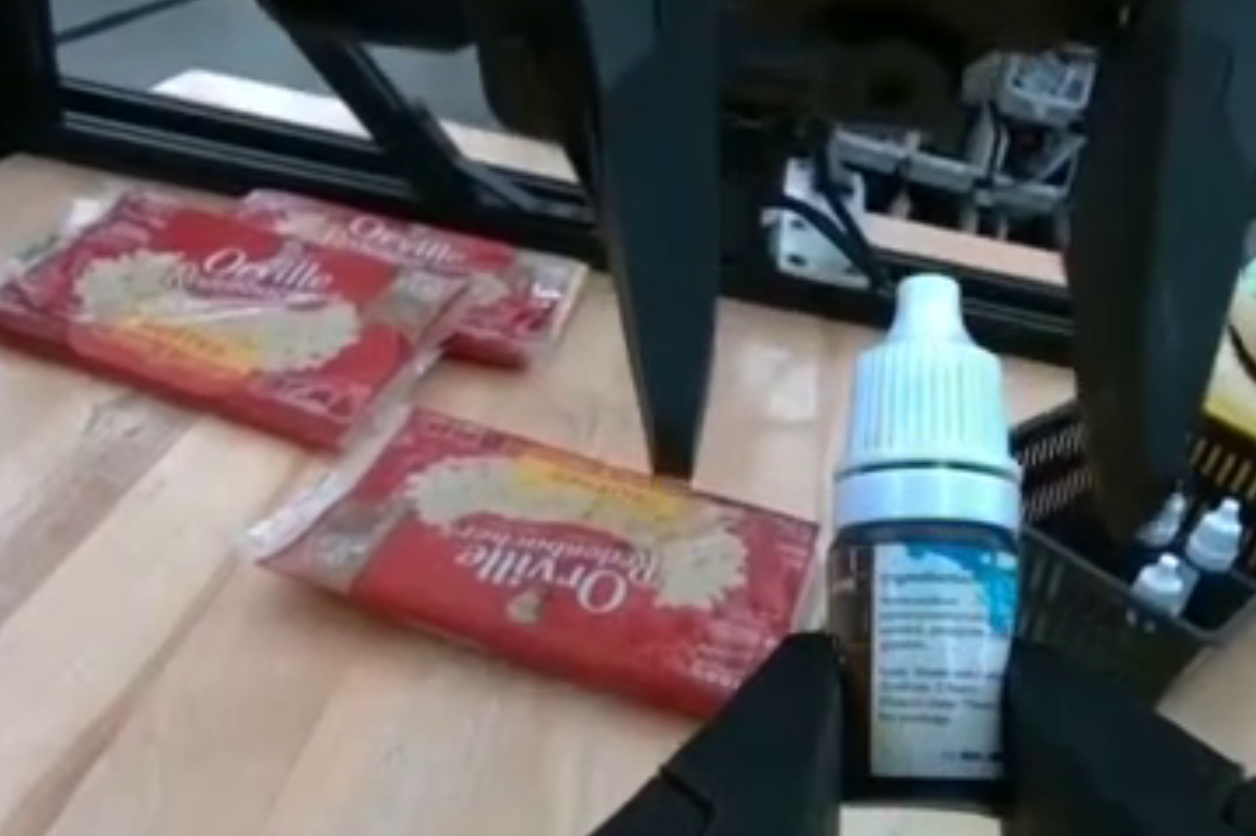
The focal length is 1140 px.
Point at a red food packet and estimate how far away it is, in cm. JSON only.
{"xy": [572, 564], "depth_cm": 36.1}
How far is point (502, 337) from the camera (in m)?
0.488
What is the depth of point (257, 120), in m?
0.625
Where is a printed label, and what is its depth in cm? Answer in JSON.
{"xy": [946, 585], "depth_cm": 9.5}
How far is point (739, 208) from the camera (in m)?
0.603
